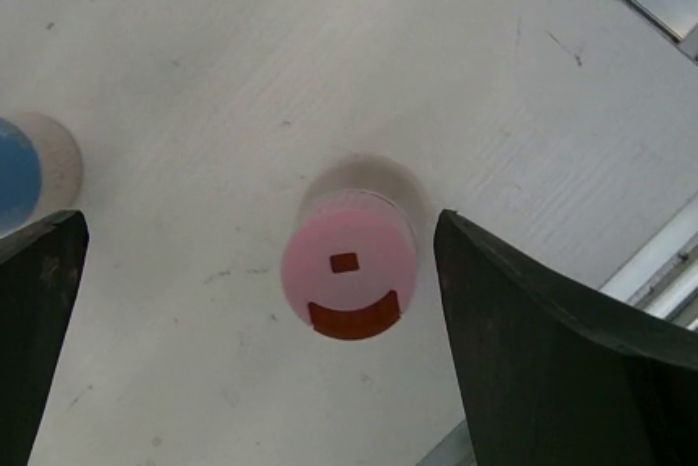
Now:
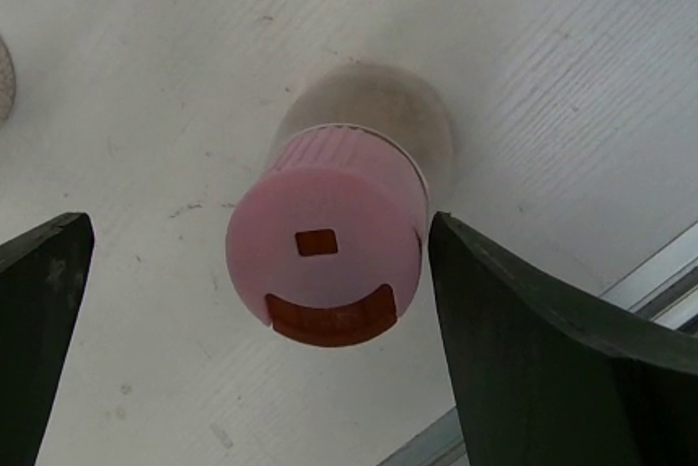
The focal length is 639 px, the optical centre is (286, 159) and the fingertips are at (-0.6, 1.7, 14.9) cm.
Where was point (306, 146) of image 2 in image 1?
[331, 202]
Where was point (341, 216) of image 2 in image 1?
[361, 243]
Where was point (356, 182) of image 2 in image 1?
[371, 219]
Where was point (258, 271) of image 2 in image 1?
[303, 286]
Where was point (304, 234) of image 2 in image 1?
[335, 257]
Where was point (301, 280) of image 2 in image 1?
[333, 290]
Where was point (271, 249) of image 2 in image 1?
[313, 269]
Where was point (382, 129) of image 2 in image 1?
[382, 193]
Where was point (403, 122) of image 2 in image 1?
[396, 194]
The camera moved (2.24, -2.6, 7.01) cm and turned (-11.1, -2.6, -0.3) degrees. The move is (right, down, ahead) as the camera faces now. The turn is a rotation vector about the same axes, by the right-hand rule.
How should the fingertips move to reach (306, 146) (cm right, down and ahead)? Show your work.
Match in image 1: (331, 202)
Lens distortion: small
Corrected for the turn = (331, 202) rotated by (11.1, 2.6, 0.3) degrees = (361, 78)
Disparity in y = 78 - 146 = -68 px
Pixels from centre = 78 - 159 = -81 px
Depth = (focal length * move down - pixels from centre * move ahead) / disparity = (639 * (-2.6) - (-81) * 7.01) / (-68) = (-1661.4 - (-567.81)) / (-68) = -1093.59 / (-68) = 16.1 cm
Right of the camera = (x - centre x) * depth / focal length = (306 - 286) * 16.1 / 639 = 0.5 cm
Down from the camera = (y - centre y) * depth / focal length = (146 - 159) * 16.1 / 639 = -0.3 cm
From the fingertips = (right, down, depth) - fingertips = (0.5, -0.3, 16.1) - (-0.6, 1.7, 14.9) = (1.1, -2.0, 1.2) cm
Between the fingers? no
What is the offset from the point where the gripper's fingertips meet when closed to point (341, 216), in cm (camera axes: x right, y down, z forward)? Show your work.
Match in image 1: (361, 243)
Lens distortion: small
Corrected for the turn = (361, 243) rotated by (11.1, 2.6, 0.3) degrees = (390, 119)
Disparity in y = 119 - 216 = -97 px
Pixels from centre = 119 - 159 = -40 px
Depth = (focal length * move down - pixels from centre * move ahead) / disparity = (639 * (-2.6) - (-40) * 7.01) / (-97) = (-1661.4 - (-280.4)) / (-97) = -1381 / (-97) = 14.2 cm
Right of the camera = (x - centre x) * depth / focal length = (341 - 286) * 14.2 / 639 = 1.2 cm
Down from the camera = (y - centre y) * depth / focal length = (216 - 159) * 14.2 / 639 = 1.3 cm
From the fingertips = (right, down, depth) - fingertips = (1.2, 1.3, 14.2) - (-0.6, 1.7, 14.9) = (1.8, -0.4, -0.7) cm
Between the fingers? yes
